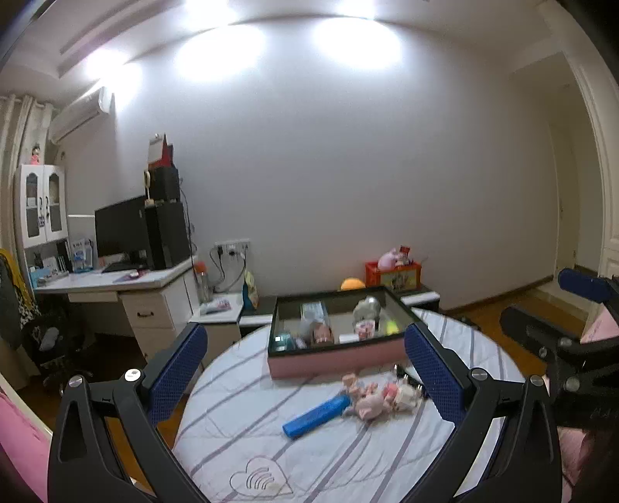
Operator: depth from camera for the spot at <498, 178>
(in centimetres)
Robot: around 148.6 cm
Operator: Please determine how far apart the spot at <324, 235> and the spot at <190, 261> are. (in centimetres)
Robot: around 84.6 cm
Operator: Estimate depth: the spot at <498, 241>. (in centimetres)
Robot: around 159.3 cm
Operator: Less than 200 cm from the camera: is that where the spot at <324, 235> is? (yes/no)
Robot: yes
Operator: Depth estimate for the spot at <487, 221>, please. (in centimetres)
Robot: around 155.1 cm
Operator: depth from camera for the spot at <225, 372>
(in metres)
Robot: around 0.369 m
